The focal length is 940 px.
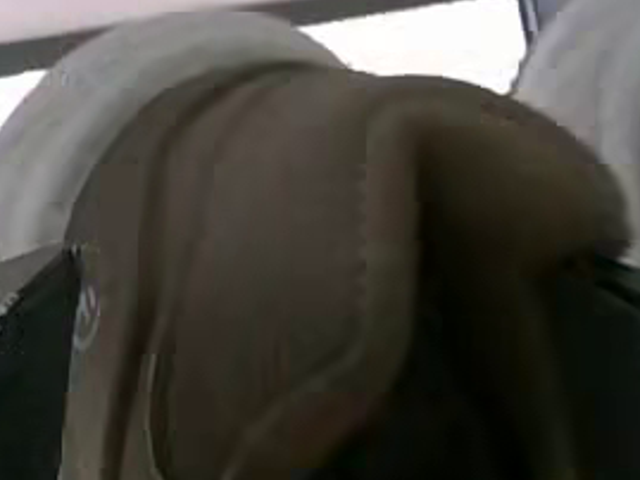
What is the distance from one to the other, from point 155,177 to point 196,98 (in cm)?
1.6

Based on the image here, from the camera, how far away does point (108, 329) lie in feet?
0.37

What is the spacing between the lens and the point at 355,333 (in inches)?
3.31

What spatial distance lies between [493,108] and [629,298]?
0.076 ft

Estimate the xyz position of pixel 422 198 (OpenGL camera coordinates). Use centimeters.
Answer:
(1.0, 0.4, -9.7)

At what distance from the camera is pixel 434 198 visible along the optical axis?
0.10 metres

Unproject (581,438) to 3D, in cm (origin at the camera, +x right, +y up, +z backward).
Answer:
(2.5, -1.9, -9.5)

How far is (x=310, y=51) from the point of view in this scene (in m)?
0.15

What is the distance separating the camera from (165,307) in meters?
0.10

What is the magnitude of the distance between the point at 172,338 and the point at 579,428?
0.04m

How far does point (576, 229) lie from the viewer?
9.7cm

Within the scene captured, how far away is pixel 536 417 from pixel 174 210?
0.05 m

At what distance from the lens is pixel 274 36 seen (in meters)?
0.15

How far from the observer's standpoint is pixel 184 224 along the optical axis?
10.6 cm

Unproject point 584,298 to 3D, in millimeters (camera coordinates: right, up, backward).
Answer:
(25, -5, -92)

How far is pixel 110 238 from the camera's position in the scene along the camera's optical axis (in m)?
0.12
